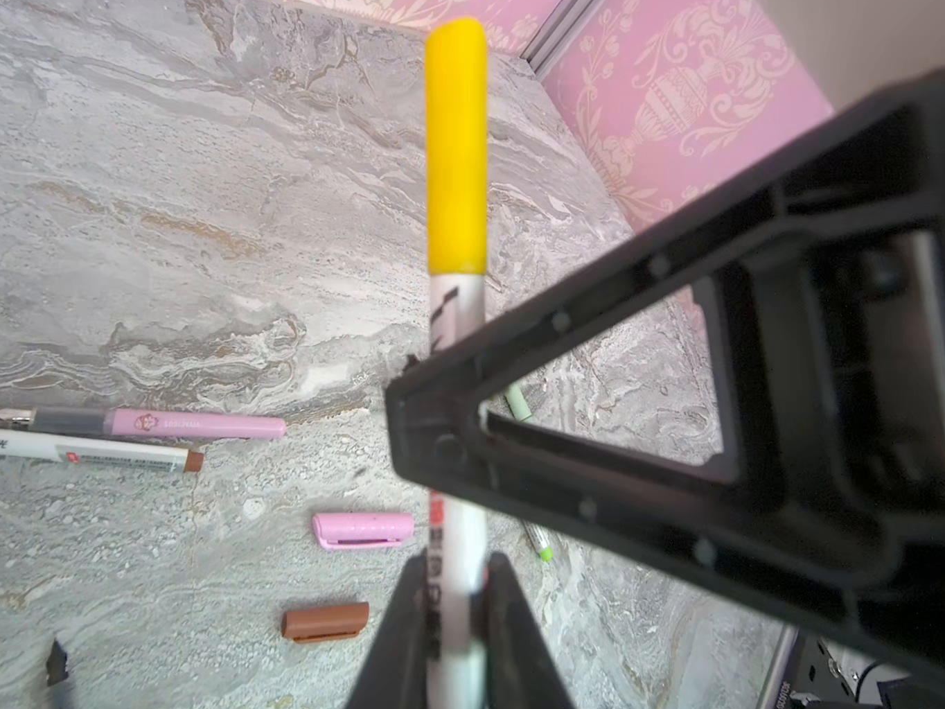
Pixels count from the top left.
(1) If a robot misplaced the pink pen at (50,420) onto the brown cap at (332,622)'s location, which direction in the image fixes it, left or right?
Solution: left
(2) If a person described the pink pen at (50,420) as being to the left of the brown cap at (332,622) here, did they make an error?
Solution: no
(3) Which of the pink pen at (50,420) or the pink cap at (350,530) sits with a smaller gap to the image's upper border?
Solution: the pink pen
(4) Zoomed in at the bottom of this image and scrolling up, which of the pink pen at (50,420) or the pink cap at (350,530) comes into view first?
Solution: the pink cap
